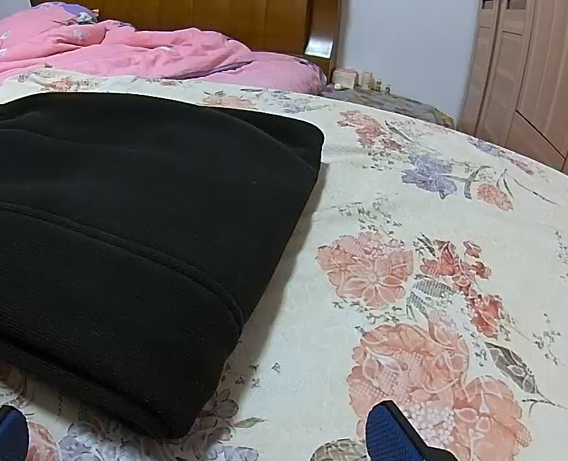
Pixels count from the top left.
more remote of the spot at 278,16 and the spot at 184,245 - the spot at 278,16
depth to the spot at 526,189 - 433 millimetres
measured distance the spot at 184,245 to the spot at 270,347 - 67 millimetres
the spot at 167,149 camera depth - 262 millimetres
